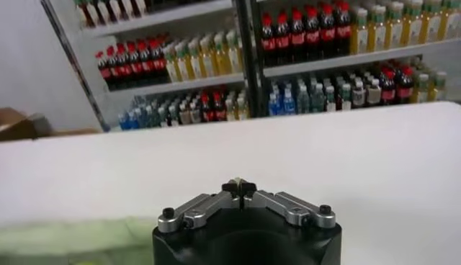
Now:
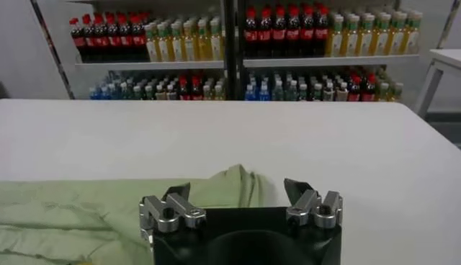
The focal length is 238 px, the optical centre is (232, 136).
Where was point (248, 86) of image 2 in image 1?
[271, 96]
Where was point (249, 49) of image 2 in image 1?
[268, 57]
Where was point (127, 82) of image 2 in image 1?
[152, 105]
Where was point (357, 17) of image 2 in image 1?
[383, 8]
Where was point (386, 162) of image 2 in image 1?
[446, 181]
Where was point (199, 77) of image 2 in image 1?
[220, 92]
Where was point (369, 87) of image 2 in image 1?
[406, 81]
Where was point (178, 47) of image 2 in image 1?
[197, 65]
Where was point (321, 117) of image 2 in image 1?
[356, 129]
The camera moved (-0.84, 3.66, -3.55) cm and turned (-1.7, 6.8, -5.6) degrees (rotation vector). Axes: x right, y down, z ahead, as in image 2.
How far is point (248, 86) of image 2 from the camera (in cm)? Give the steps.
Match in image 1: (271, 96)
Lens distortion: small
Without the rotation = (271, 96) rotated by (1.7, -6.8, 5.6) degrees = (247, 92)
Shift in y = 92 - 86 = 6 px, too small to triangulate
Depth ≈ 136.5 cm
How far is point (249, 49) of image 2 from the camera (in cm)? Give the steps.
Match in image 1: (268, 57)
Lens distortion: small
Without the rotation = (268, 57) rotated by (1.7, -6.8, 5.6) degrees = (248, 53)
Shift in y = 53 - 49 = 4 px, too small to triangulate
Depth ≈ 127.6 cm
